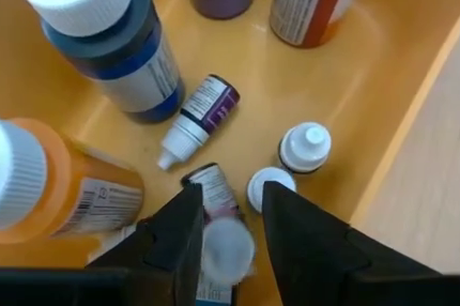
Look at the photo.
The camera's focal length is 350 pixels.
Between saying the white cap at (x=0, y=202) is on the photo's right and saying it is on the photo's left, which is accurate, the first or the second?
the second
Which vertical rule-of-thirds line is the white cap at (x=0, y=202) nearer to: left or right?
left
